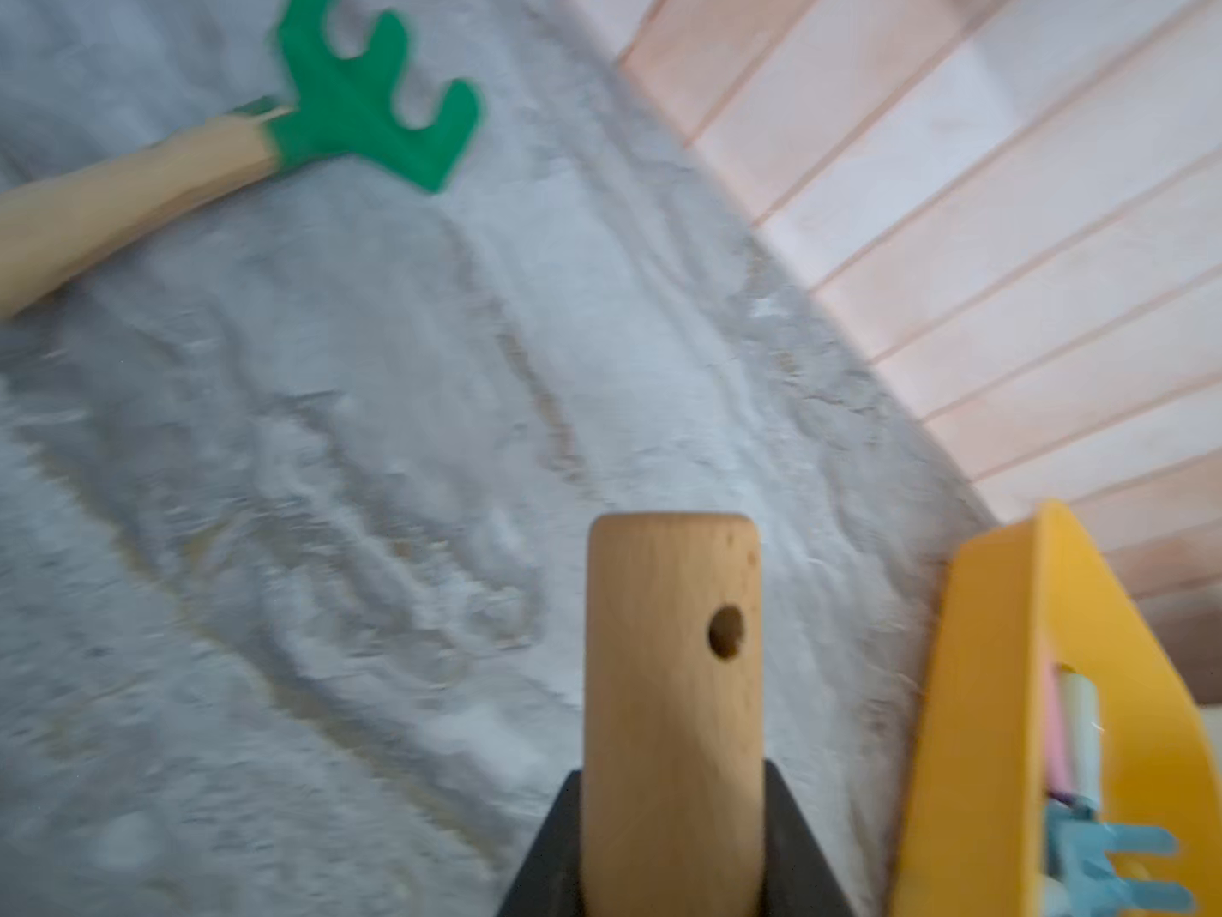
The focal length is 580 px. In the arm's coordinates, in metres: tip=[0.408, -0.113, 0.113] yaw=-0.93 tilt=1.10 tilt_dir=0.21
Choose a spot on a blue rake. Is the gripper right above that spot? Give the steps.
Blue rake: pixel (1080, 862)
Going straight down, the gripper lands at: (447, 782)
Error right in the image ≈ 0.331 m
Error up in the image ≈ -0.038 m
Image right, in the arm's axes = (cos(yaw), sin(yaw)) = (cos(-0.93), sin(-0.93)) = (0.598, -0.802)
Image up, in the arm's axes = (-sin(yaw), cos(yaw)) = (0.802, 0.598)
Move = error right × image right + error up × image up = 0.331 × (0.598, -0.802) + (-0.038) × (0.802, 0.598) = (0.167, -0.288) m
New position = tip + move = (0.408, -0.113) + (0.167, -0.288) = (0.575, -0.401) m
Distance to move = √(0.167² + (-0.288)²) = 0.333 m
Lined up (within 0.02 m)? 0.333 ≥ 0.02, so no
